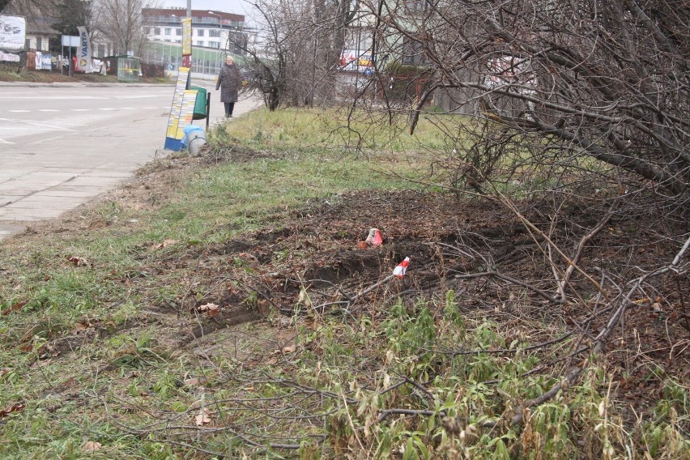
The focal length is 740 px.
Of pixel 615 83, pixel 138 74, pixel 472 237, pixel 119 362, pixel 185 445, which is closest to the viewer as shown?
pixel 185 445

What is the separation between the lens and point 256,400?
3.33 meters

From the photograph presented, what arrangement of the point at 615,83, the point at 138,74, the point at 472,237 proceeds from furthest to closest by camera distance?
1. the point at 138,74
2. the point at 472,237
3. the point at 615,83

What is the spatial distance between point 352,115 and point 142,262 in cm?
318

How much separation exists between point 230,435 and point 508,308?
6.85 feet

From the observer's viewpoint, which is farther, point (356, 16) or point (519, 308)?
point (356, 16)

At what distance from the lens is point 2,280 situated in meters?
5.44

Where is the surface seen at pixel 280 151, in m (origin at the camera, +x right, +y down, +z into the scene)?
(-1.17, -1.42, 13.41)

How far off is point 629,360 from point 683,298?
0.96m

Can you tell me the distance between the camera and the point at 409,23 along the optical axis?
6.18 meters

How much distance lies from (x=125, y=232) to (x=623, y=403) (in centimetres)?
509

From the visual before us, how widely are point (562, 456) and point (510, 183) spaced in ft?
19.2

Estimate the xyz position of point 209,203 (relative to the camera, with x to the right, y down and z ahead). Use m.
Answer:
(-1.55, -0.30, 8.41)

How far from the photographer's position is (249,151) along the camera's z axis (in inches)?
506

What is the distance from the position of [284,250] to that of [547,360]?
303cm

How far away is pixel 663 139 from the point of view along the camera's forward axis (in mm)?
5188

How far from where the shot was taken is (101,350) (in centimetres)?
426

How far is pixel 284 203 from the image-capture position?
816 centimetres

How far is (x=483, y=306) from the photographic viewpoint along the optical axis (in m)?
4.73

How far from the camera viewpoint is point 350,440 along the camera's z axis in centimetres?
284

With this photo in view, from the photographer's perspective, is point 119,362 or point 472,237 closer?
point 119,362

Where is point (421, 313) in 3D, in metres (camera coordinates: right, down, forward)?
(0.43, 0.47, 4.11)
